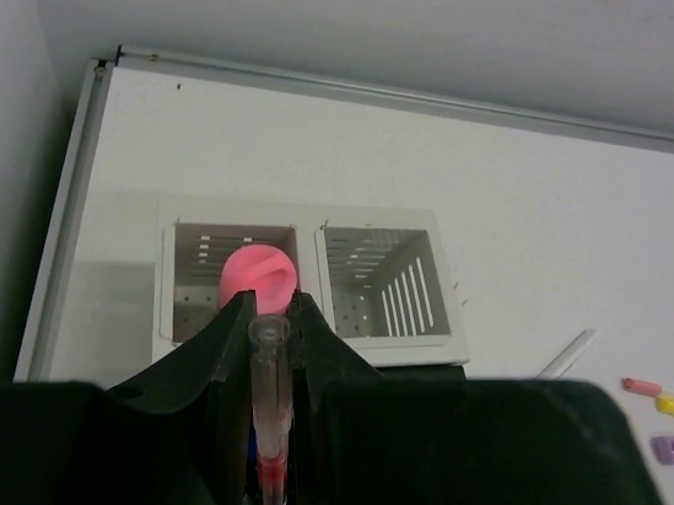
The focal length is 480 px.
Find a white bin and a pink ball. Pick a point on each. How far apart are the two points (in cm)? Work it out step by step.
White bin: at (435, 345), depth ≈ 28.9 cm
Pink ball: at (258, 272), depth ≈ 25.8 cm
Gap across the image ≈ 11.4 cm
Depth gap = 28.9 − 25.8 = 3.1 cm
Total distance = √(gap across the image² + depth gap²) = √(11.4² + 3.1²) = 11.8 cm
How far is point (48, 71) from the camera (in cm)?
55.9
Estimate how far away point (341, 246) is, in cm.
34.0
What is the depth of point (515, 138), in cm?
58.0
